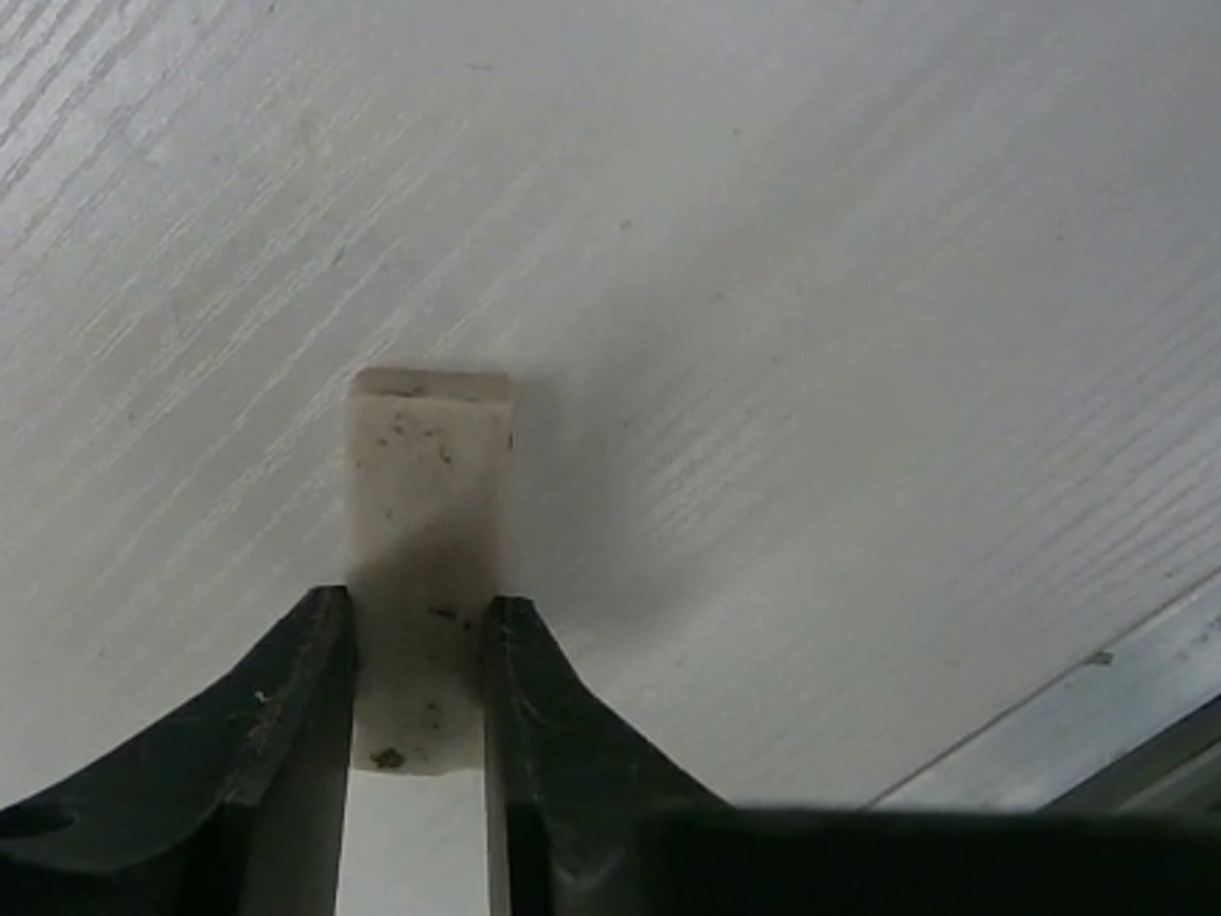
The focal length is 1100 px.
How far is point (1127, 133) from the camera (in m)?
0.124
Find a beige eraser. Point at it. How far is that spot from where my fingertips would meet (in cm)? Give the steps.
Where the fingertips would meet: pixel (415, 615), depth ≈ 14.9 cm
Beige eraser: pixel (427, 443), depth ≈ 13.7 cm
Forward = object depth - fingertip depth = 13.7 - 14.9 = -1.2 cm
Right of the fingertips ≈ 0.2 cm
Down from the fingertips ≈ -2.3 cm
Total distance = √(forward² + right² + down²) = √((-1.2)² + 0.2² + (-2.3)²) = 2.6 cm
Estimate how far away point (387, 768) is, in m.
0.156
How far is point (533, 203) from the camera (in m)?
0.130
